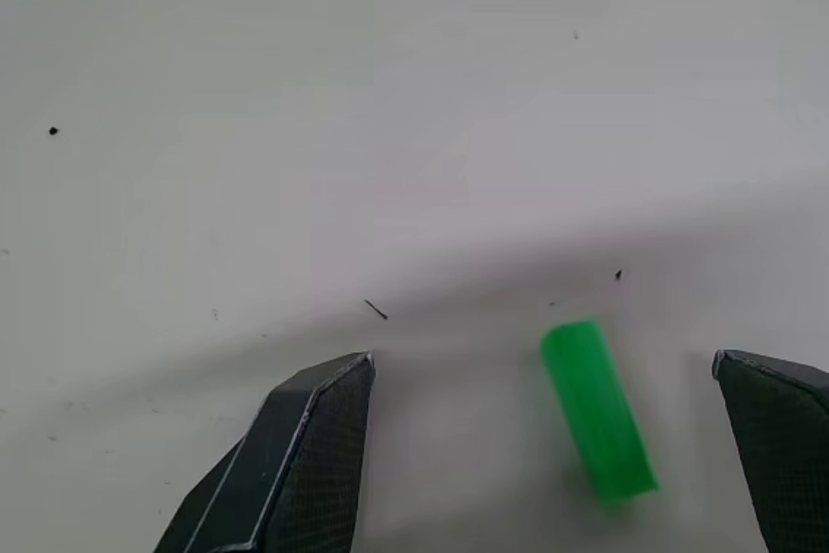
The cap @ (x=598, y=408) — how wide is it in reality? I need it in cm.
1.2cm
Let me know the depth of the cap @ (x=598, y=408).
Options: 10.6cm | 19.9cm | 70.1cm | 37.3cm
10.6cm
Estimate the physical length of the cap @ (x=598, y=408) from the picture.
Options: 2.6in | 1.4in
1.4in
